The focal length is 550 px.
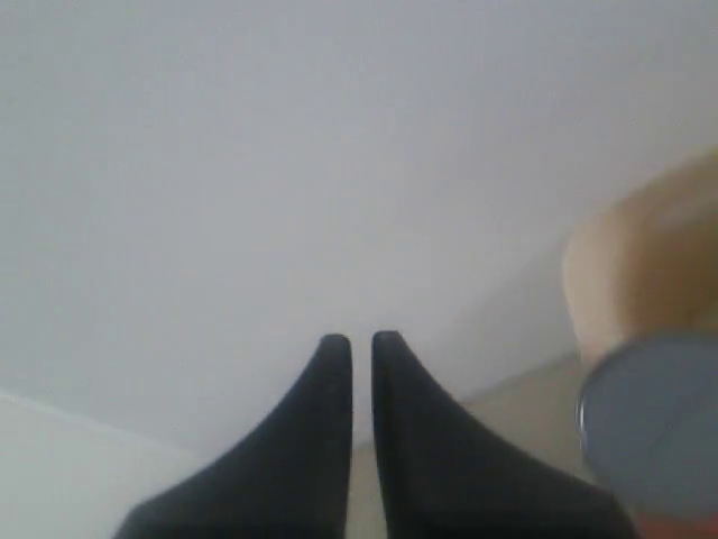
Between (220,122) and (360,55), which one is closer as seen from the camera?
(360,55)

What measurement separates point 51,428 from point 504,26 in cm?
55.9

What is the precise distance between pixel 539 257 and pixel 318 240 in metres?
0.157

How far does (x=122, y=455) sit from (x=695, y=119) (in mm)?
604

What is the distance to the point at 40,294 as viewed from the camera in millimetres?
422

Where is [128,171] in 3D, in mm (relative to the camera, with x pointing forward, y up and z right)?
(337, 44, -138)

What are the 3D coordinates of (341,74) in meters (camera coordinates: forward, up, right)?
(0.290, 0.089, -0.008)

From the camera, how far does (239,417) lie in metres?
0.554

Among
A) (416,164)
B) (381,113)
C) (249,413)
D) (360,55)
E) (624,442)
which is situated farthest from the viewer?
(249,413)

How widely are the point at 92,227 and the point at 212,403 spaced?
0.237 metres

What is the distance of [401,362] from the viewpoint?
0.324 ft

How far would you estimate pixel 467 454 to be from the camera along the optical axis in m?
0.069

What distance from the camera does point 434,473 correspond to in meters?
0.064

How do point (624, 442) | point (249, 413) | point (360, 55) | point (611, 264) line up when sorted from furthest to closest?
point (249, 413) → point (611, 264) → point (360, 55) → point (624, 442)

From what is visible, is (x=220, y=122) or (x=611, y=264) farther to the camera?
(x=611, y=264)

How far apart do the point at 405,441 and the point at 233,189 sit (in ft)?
0.954

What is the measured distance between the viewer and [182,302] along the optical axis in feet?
1.414

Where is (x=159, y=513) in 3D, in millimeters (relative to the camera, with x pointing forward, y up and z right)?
(53, -26, -19)

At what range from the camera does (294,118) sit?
12.15 inches

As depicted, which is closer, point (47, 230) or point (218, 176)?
point (218, 176)

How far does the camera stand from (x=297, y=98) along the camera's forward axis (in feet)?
0.982

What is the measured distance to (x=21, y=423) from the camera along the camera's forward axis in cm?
55.6

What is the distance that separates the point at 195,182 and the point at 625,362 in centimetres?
25.6
